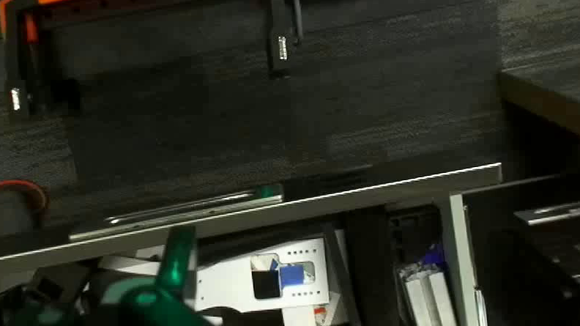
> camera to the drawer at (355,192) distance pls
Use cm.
Estimated at 47.2 cm.
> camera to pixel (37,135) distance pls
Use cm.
Estimated at 121.4 cm.
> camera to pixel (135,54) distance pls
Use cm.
Estimated at 47.9 cm.
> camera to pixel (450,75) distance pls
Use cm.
Estimated at 122.9 cm.
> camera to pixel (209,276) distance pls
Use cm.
Estimated at 52.7 cm.
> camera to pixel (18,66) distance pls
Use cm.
Estimated at 44.3 cm.
